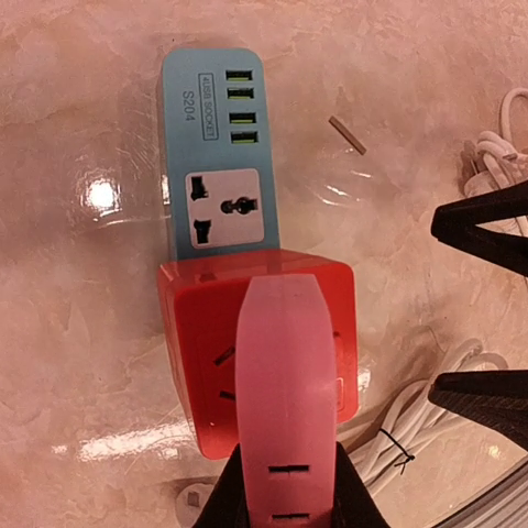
Prompt: Who's closer to the camera, the white plug near [223, 198] or the red cube adapter near [201, 290]?
Response: The red cube adapter.

Prompt: width of the white plug near [223, 198]?
Response: 3.3 centimetres.

Prompt: What is the distance between the white plug near [223, 198] and the red cube adapter near [201, 290], measured point to point?
Response: 7.5 centimetres.

